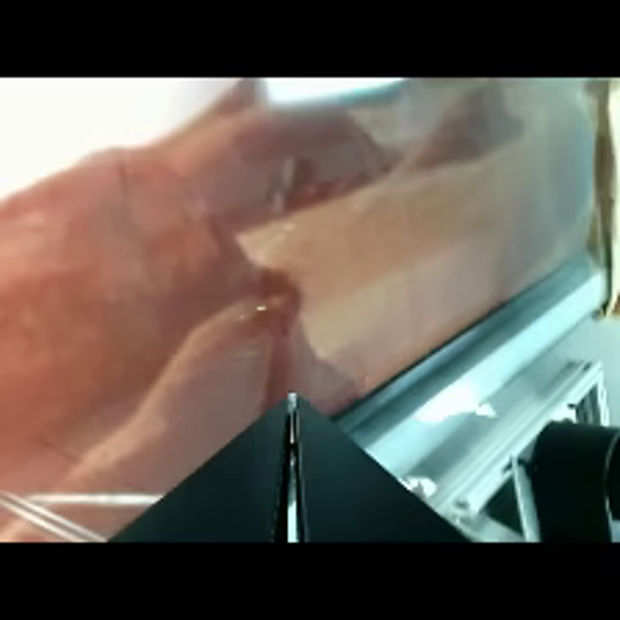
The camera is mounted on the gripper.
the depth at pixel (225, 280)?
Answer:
Approx. 41.6 cm.
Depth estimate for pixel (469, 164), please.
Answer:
Approx. 62.1 cm.
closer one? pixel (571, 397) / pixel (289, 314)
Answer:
Pixel (289, 314).
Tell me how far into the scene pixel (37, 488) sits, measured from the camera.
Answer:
Approx. 33.2 cm.
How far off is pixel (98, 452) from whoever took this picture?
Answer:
Approx. 35.6 cm.
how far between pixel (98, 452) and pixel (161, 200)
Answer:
Approx. 14.3 cm.
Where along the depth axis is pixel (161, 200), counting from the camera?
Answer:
Approx. 37.6 cm.
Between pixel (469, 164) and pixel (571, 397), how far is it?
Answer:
Approx. 30.1 cm.
